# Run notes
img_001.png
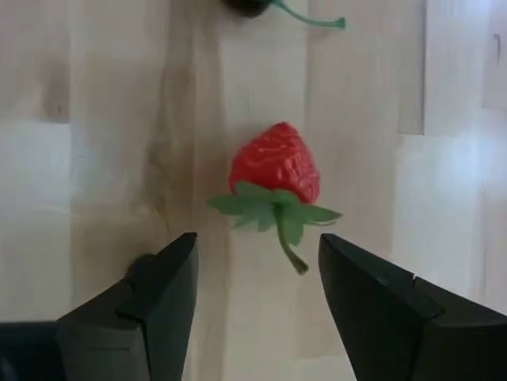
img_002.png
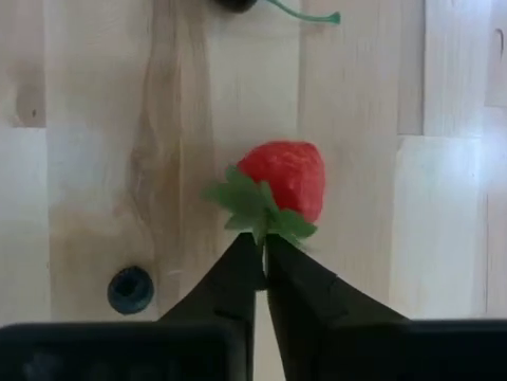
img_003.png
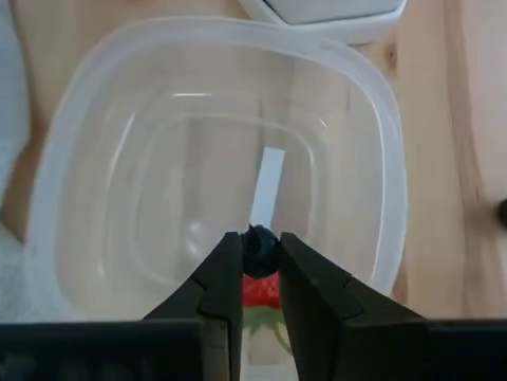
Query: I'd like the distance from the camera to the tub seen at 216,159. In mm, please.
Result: Somewhere near 210 millimeters.
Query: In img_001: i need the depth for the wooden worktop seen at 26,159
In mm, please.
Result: I'd estimate 115 millimeters.
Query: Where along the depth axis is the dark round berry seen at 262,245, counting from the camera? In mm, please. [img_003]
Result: Around 107 millimeters.
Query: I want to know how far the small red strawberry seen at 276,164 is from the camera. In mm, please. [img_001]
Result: Somewhere near 115 millimeters.
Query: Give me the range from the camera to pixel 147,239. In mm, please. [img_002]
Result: About 121 millimeters from the camera.
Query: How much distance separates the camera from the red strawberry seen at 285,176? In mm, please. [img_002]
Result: Somewhere near 119 millimeters.
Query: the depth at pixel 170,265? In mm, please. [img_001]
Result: Estimated at 78 millimeters.
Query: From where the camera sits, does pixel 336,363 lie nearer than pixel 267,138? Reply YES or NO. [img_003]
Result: YES
